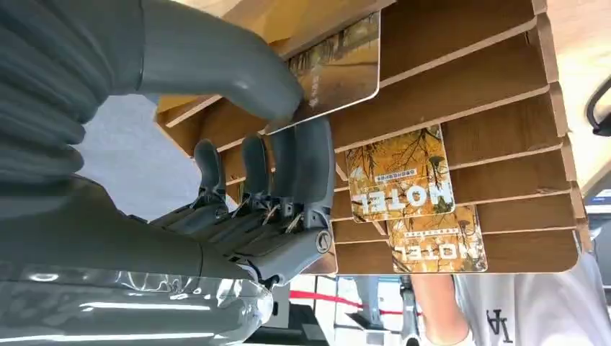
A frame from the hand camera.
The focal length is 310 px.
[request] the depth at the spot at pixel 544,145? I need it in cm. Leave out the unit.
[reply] 14.1
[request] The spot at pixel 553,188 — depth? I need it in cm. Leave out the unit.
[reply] 15.4
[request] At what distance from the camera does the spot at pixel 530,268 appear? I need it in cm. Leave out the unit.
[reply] 18.5
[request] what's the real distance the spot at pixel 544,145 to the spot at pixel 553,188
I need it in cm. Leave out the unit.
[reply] 2.8
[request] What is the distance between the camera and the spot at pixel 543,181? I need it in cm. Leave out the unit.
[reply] 15.7
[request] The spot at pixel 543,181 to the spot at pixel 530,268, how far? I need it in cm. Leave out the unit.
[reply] 6.2
